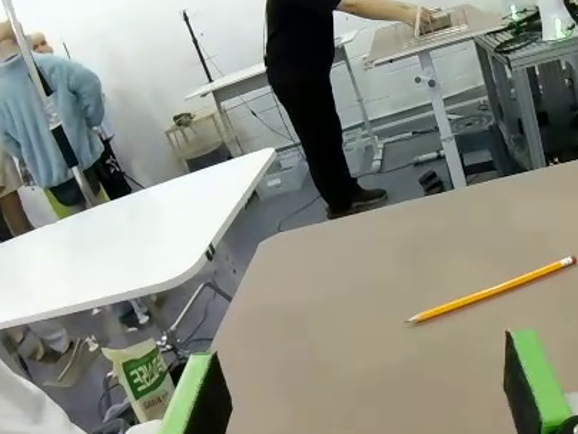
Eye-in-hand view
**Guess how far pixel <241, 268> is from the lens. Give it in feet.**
9.4 feet.

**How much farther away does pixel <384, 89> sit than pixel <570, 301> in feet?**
11.4 feet.

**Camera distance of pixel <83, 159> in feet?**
7.9 feet.

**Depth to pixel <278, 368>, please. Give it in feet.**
1.7 feet.

